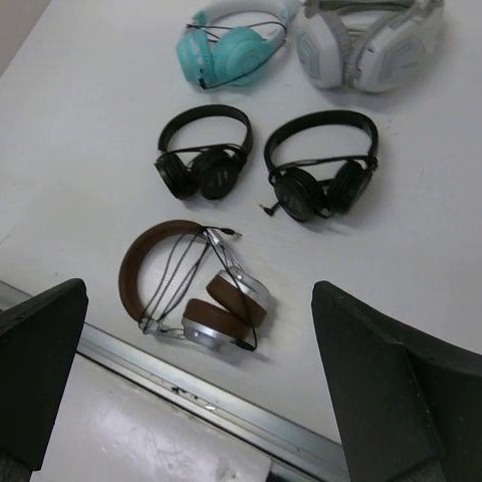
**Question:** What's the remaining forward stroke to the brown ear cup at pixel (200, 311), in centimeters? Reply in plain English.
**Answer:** The forward distance from the fingertips along the gripper's pointing direction to the brown ear cup at pixel (200, 311) is 14.1 cm.

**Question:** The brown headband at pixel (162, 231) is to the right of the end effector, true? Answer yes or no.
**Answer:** No

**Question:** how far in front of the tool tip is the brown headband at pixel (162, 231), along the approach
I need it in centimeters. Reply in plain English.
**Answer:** Along the tool axis, the brown headband at pixel (162, 231) sits beyond the tool tip by 28.3 cm.

